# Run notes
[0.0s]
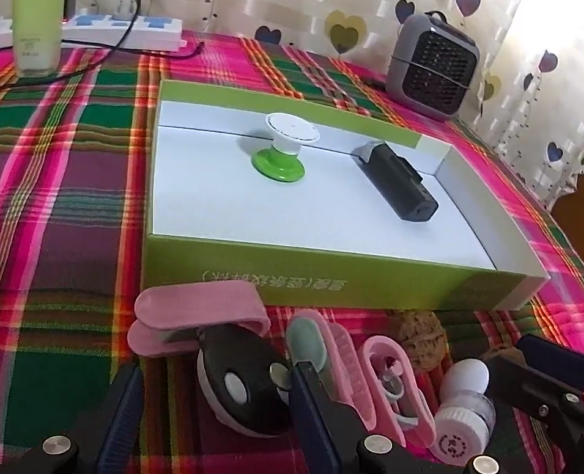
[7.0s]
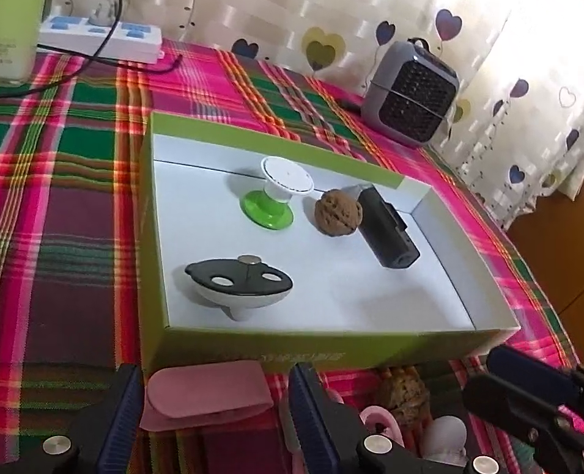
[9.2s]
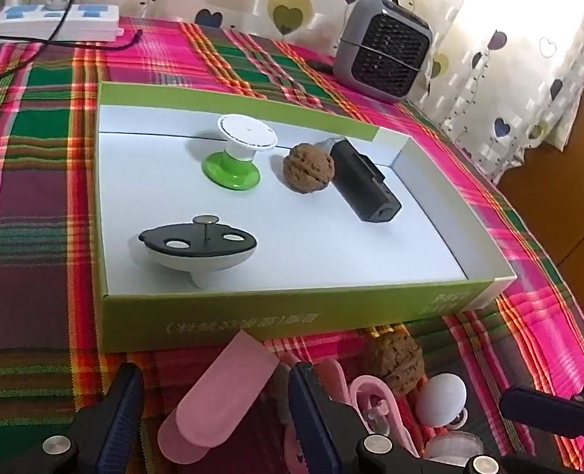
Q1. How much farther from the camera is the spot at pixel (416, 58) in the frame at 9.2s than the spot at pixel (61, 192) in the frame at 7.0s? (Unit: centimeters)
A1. 26.5

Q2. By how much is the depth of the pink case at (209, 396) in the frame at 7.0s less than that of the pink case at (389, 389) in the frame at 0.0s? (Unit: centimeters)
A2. 2.3

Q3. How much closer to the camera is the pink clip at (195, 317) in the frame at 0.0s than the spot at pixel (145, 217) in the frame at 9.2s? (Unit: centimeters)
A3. 5.0

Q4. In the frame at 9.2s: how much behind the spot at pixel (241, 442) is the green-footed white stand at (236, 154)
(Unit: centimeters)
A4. 8.1

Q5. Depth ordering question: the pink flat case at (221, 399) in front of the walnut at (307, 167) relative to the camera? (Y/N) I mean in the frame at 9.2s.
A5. Y.

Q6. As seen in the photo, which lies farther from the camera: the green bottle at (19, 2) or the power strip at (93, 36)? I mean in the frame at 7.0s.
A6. power strip

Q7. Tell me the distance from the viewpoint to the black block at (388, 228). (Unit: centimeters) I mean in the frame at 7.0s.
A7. 25.5

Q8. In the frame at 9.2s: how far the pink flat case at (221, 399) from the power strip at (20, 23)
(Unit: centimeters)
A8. 37.8

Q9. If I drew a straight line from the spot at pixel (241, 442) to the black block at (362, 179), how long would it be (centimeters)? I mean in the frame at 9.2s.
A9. 17.6

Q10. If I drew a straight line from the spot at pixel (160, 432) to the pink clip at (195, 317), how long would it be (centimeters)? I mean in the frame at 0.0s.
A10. 4.1

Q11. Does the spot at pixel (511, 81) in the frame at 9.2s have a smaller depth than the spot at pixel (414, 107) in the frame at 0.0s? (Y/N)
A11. N.

